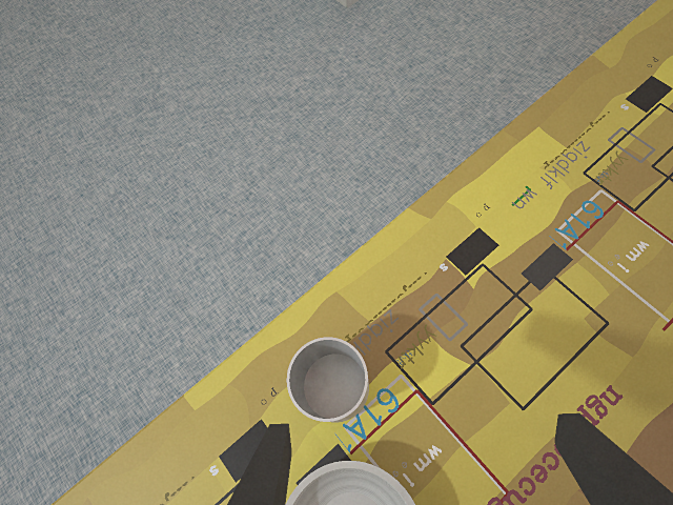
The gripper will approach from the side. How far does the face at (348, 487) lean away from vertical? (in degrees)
51

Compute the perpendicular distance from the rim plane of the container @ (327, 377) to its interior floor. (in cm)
4.9

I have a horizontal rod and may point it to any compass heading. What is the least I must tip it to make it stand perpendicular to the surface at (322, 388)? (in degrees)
90

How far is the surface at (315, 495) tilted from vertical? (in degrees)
41

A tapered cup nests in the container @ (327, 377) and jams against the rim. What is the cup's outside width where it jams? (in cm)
4.2

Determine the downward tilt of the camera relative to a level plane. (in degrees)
67

